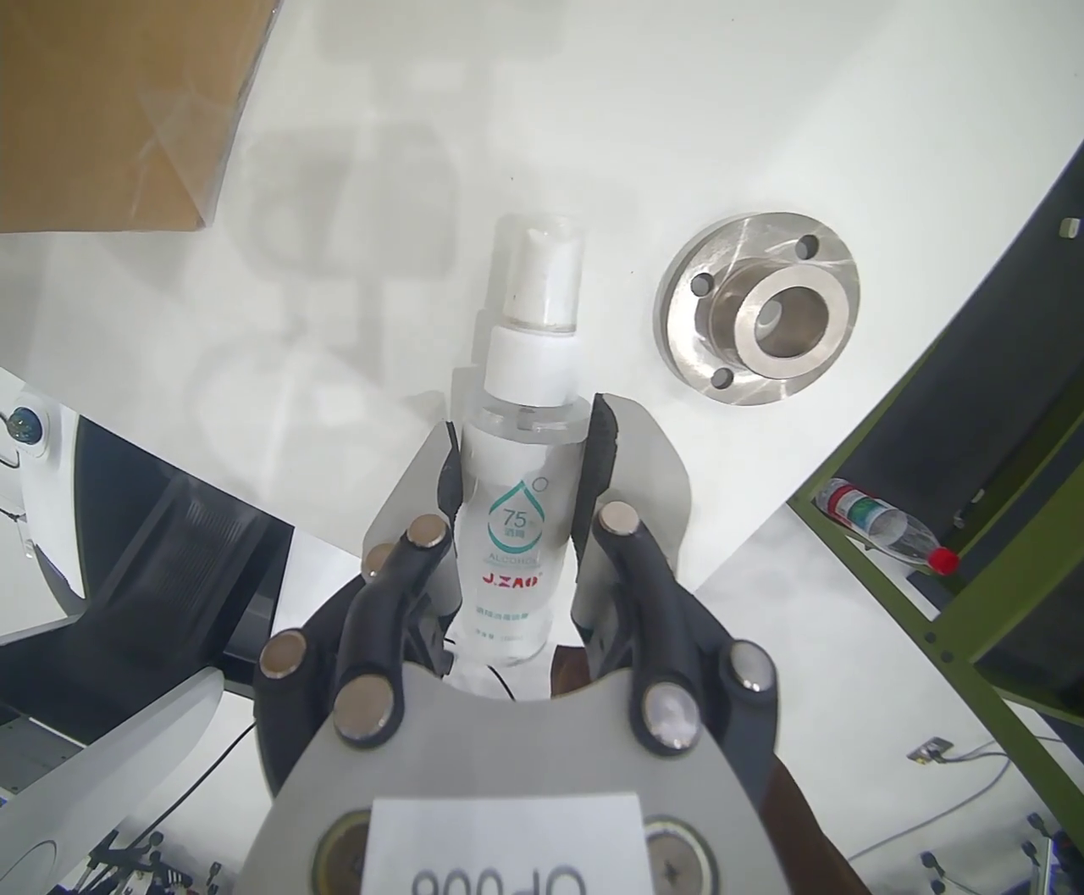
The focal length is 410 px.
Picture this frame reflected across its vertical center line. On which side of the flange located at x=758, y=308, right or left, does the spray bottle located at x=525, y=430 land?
right
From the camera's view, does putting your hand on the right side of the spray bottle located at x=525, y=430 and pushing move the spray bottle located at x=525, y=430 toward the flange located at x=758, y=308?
no
